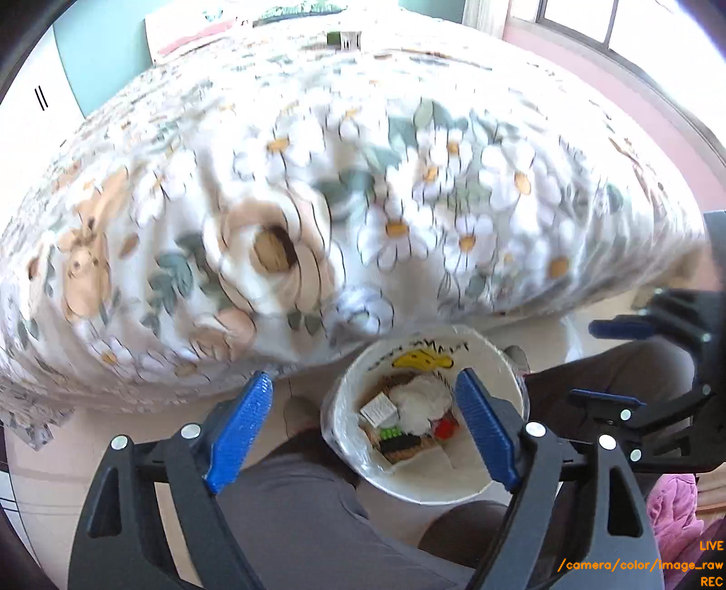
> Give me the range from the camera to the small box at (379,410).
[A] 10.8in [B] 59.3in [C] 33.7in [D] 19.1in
D
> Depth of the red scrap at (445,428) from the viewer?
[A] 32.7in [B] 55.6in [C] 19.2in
C
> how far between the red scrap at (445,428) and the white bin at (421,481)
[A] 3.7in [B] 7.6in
B
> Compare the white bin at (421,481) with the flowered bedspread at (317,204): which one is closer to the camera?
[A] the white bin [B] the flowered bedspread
B
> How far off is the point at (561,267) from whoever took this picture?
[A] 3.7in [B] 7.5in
B
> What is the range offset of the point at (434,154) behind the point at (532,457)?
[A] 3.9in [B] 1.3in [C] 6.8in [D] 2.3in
A
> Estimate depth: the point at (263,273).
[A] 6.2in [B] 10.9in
A
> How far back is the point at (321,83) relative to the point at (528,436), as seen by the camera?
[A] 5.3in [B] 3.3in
A
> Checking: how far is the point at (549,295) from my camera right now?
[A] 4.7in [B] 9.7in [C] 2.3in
B
